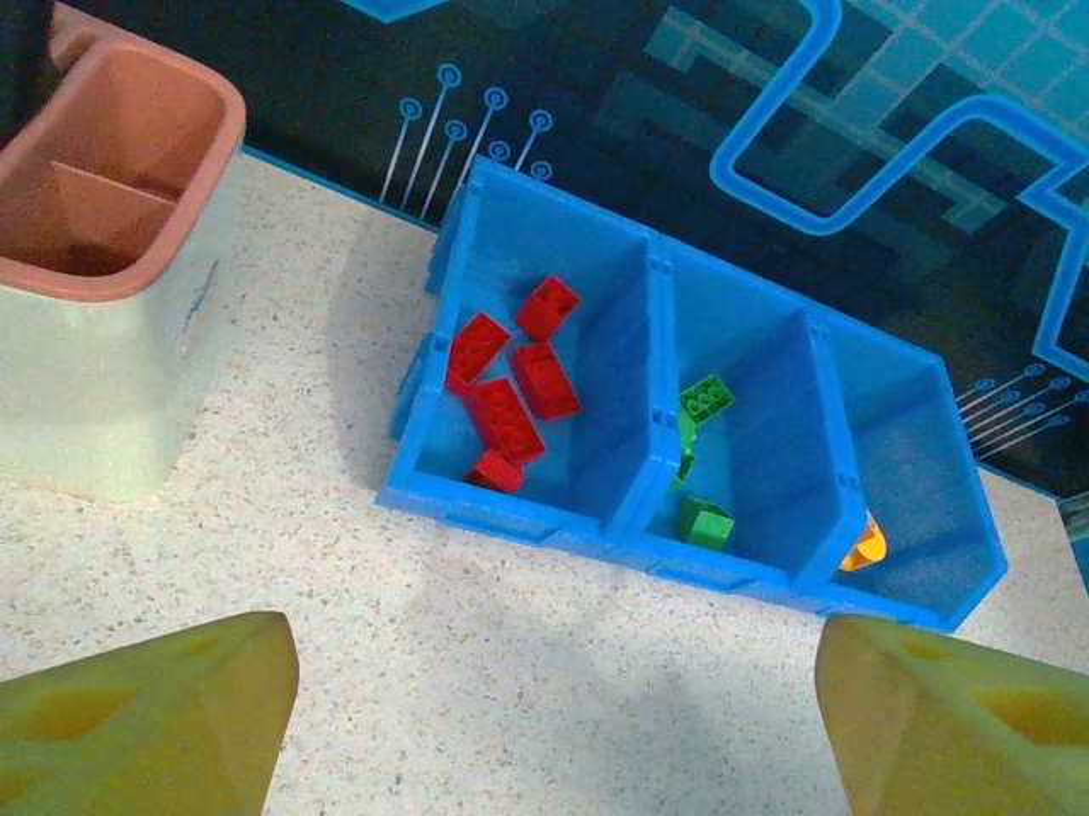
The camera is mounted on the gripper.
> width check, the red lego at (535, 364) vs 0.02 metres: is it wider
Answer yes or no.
yes
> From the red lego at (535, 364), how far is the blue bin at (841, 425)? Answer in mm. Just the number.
233
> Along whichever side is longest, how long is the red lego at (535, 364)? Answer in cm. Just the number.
6.3
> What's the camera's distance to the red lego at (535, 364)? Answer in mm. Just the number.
512
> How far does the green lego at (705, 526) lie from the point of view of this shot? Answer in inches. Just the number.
19.6
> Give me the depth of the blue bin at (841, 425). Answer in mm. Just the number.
489
